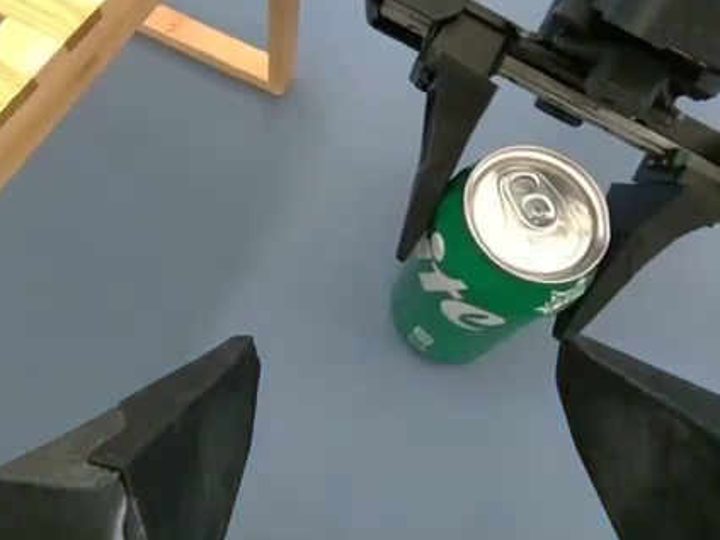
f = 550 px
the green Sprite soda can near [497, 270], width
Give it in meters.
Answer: about 0.058 meters
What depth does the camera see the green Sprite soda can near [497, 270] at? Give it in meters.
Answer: about 0.193 meters
